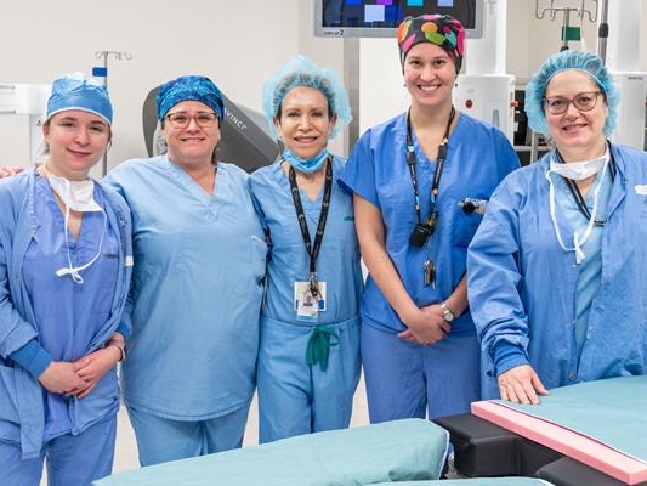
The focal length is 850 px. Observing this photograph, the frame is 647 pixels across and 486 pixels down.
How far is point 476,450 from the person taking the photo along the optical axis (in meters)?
1.36

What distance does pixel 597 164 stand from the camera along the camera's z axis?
1881mm

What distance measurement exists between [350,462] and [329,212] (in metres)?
1.01

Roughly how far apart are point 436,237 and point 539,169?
1.18ft

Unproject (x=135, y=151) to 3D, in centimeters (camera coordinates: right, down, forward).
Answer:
(-115, -56, 520)

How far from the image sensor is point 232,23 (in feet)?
17.7

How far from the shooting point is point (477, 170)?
2.19 m

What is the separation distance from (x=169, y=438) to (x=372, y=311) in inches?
23.8

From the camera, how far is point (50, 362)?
1837 millimetres

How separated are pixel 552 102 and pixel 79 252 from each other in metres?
1.11

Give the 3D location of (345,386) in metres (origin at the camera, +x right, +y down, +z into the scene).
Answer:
(0.06, 0.37, 2.19)

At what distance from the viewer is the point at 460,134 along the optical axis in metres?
2.22

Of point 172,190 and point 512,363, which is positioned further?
point 172,190

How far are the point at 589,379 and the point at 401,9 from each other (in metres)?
1.33

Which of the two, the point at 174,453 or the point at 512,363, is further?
the point at 174,453

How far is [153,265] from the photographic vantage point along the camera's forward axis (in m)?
2.06

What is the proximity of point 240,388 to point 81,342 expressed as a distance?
1.45ft

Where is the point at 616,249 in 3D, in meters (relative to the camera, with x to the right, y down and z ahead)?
(0.62, 0.01, 1.79)

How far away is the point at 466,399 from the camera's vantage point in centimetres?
219

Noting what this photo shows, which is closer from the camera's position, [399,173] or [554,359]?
[554,359]

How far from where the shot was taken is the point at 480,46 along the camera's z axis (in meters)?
2.91
